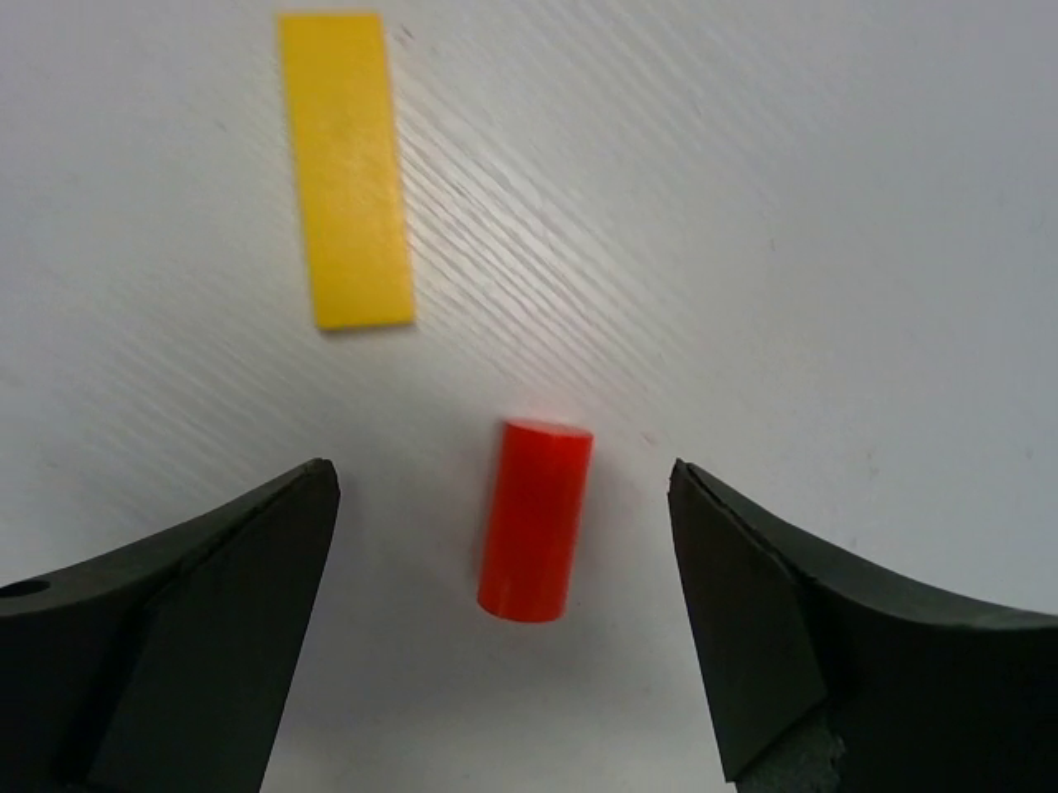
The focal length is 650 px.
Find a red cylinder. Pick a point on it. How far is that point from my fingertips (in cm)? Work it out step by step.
Where the fingertips would meet: at (501, 478), depth ~ 14.9 cm
Red cylinder: at (538, 517), depth ~ 17.0 cm
Forward = object depth - fingertip depth = 17.0 - 14.9 = 2.1 cm
Right of the fingertips ~ 0.9 cm
Down from the fingertips ~ 1.3 cm
Distance = sqrt(forward**2 + right**2 + down**2) = sqrt(2.1**2 + 0.9**2 + 1.3**2) = 2.6 cm
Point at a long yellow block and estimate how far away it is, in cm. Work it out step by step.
Pixel: (344, 170)
Edges: (295, 175), (399, 163)
Span in pixels = sqrt((399 - 295)**2 + (175 - 163)**2) = 105 px
Actual span ~ 2.5 cm
Depth = focal length * actual span / span in pixels = 650 * 2.5 / 105 = 15.5 cm
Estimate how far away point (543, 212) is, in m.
0.179
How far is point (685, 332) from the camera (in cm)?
19.0
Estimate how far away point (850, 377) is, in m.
0.200
